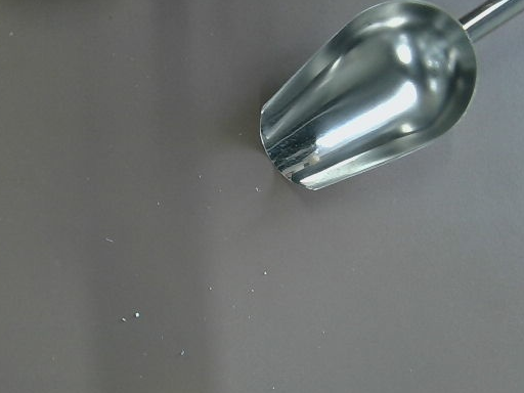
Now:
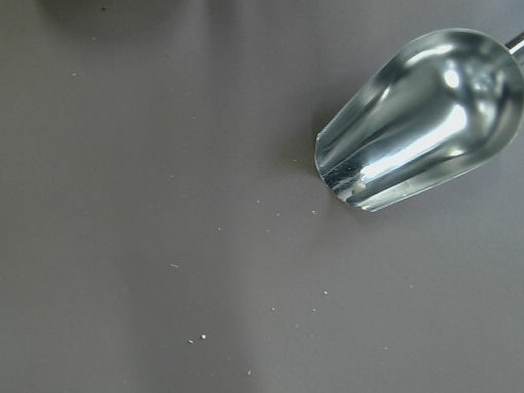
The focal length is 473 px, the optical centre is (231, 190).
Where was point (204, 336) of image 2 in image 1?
[137, 314]
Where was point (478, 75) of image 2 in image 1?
[431, 51]
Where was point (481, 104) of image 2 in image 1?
[433, 82]
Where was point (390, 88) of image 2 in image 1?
[341, 58]
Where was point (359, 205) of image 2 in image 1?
[303, 183]
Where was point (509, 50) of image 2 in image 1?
[462, 26]
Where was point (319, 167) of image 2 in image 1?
[265, 140]
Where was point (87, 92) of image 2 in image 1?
[24, 52]
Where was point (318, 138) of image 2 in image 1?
[264, 111]
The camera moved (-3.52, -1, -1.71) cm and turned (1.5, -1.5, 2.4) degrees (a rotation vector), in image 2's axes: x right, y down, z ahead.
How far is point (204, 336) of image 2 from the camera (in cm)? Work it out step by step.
In image 1: (137, 314)
Lens distortion: small
With the camera's turn undone = (137, 314) rotated by (-1.5, 1.5, -2.4) degrees = (155, 330)
Parallax in x = 155 - 204 = -49 px
Pixels from centre = 155 - 231 = -76 px
Depth = (focal length * move right - pixels from centre * move ahead) / parallax = (473 * (-3.52) - (-76) * (-1.71)) / (-49) = (-1664.96 - 129.96) / (-49) = -1794.92 / (-49) = 36.6 cm
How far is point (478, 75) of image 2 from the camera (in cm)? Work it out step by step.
In image 1: (431, 51)
Lens distortion: small
With the camera's turn undone = (431, 51) rotated by (-1.5, 1.5, -2.4) degrees = (438, 54)
Parallax in x = 438 - 478 = -40 px
Pixels from centre = 438 - 231 = 207 px
Depth = (focal length * move right - pixels from centre * move ahead) / parallax = (473 * (-3.52) - 207 * (-1.71)) / (-40) = (-1664.96 - (-353.97)) / (-40) = -1310.99 / (-40) = 32.8 cm
